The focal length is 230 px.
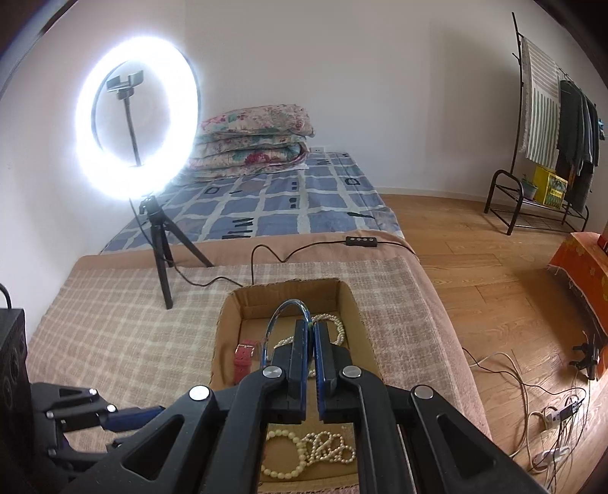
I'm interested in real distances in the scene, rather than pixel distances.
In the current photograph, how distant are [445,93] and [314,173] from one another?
1200 millimetres

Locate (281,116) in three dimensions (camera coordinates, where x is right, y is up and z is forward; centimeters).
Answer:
(-10.2, 62.5, 84.9)

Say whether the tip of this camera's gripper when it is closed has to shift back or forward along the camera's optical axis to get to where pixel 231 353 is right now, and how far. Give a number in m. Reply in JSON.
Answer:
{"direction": "forward", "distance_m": 0.157}

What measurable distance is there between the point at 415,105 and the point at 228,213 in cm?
140.5

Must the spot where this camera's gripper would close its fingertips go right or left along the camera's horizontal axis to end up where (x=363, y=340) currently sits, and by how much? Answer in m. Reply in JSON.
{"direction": "right", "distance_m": 0.066}

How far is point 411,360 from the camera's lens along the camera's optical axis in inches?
10.89

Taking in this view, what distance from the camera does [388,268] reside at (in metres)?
0.43

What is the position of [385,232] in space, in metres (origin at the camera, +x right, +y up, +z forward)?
(0.191, 0.076, 0.540)

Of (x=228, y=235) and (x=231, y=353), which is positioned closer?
(x=231, y=353)

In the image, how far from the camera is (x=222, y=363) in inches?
9.95

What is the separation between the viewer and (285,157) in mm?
1001

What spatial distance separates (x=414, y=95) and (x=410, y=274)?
1439 millimetres

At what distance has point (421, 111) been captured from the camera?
46.94 inches

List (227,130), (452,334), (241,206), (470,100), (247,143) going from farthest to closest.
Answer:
(470,100) → (247,143) → (227,130) → (241,206) → (452,334)

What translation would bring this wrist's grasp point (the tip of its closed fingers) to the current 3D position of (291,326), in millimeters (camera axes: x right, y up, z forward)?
(-23, -56, 211)

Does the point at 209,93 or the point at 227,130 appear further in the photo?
the point at 209,93

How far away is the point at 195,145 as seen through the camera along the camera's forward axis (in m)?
0.92

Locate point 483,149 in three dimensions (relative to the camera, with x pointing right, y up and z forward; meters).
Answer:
(1.396, 0.896, 1.272)

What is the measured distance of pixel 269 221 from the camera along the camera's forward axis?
2.130 feet

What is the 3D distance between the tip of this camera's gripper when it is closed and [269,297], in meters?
0.22

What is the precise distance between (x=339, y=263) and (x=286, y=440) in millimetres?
329

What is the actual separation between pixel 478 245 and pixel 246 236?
1.22 metres

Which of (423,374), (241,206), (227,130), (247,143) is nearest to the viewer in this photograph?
(423,374)

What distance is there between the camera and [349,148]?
140.5cm

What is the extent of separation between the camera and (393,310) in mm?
352

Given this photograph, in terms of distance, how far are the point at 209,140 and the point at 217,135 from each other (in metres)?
0.05

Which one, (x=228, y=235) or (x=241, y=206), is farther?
(x=241, y=206)
